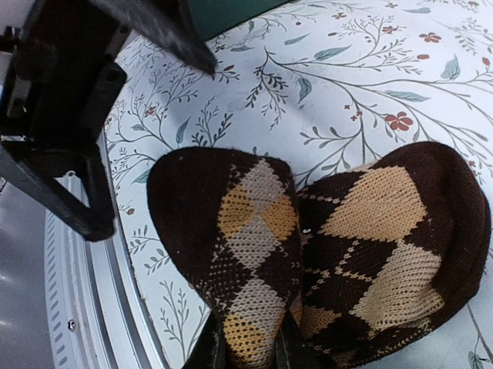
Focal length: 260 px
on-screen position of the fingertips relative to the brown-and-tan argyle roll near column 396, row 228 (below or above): below
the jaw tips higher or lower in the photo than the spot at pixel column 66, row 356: higher
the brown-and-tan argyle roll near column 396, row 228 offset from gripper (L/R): right: 5.3 centimetres
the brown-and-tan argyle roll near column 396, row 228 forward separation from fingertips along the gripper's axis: 0.6 centimetres
